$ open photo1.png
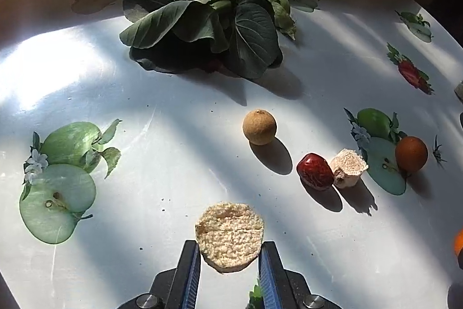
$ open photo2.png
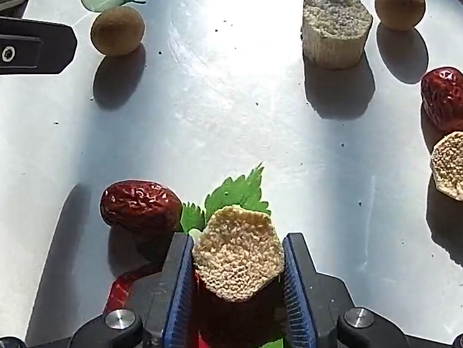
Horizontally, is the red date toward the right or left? left
